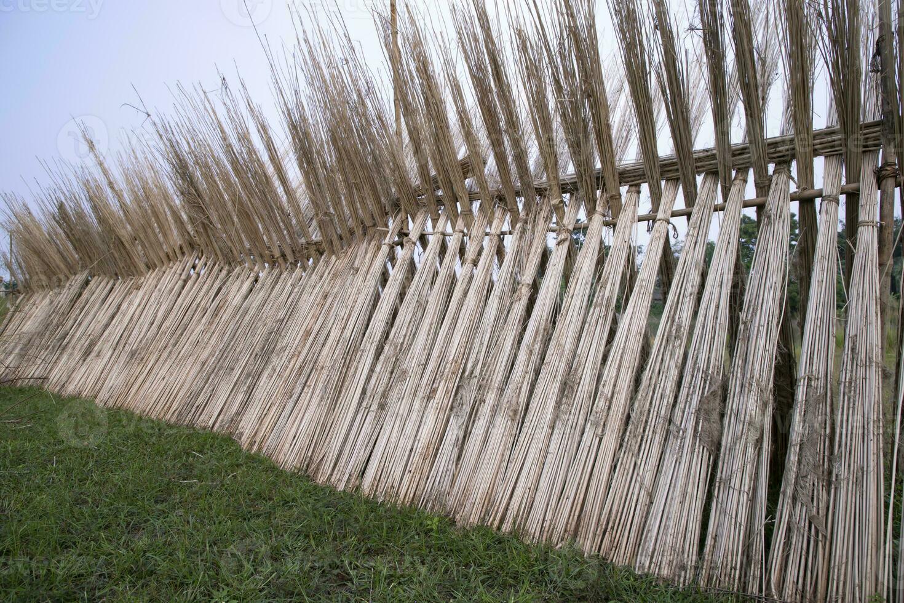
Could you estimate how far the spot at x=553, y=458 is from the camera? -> 280.4 cm
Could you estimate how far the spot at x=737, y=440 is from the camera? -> 247.8 cm
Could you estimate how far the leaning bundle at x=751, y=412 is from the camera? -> 248.9 cm
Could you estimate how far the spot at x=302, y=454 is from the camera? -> 366.1 cm
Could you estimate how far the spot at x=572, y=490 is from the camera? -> 269.8 cm
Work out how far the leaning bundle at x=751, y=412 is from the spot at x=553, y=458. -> 79.8 cm
